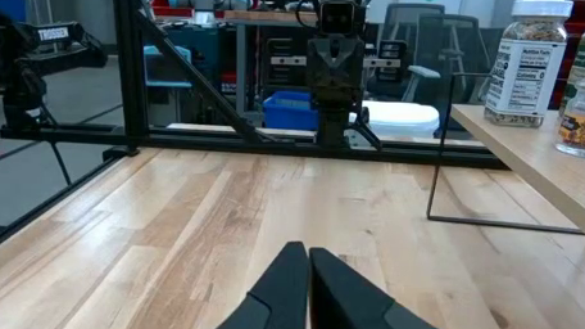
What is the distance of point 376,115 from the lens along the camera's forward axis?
6.011 ft

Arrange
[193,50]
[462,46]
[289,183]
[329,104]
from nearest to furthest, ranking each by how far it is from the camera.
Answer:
[289,183] < [329,104] < [193,50] < [462,46]

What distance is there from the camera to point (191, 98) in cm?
294.5

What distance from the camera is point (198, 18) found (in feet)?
8.188

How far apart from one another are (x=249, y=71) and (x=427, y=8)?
174.7 centimetres

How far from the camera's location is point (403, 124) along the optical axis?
5.742ft

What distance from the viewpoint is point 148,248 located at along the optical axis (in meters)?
0.436

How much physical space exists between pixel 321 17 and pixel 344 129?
233mm

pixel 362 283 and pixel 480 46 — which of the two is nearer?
pixel 362 283

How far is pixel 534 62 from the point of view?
0.380 m

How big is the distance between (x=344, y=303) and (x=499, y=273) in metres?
0.425

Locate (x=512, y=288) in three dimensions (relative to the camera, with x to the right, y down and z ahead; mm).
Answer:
(213, 121, 408)

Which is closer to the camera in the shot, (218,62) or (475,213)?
(475,213)

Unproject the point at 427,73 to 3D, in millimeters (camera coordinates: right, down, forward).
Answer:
(812, -542, 2601)

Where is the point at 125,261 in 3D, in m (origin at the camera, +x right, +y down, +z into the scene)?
(-0.173, 0.100, 0.412)

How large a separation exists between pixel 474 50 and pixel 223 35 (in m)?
2.144

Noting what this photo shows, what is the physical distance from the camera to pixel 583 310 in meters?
0.382

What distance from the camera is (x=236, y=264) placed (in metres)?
0.420

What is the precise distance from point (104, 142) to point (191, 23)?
1.910 m

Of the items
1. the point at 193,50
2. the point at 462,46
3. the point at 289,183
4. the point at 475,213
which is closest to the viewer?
the point at 475,213

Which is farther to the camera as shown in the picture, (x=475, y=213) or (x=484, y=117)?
(x=475, y=213)

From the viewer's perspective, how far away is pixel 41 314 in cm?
33.0

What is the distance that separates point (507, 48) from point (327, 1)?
0.249 metres
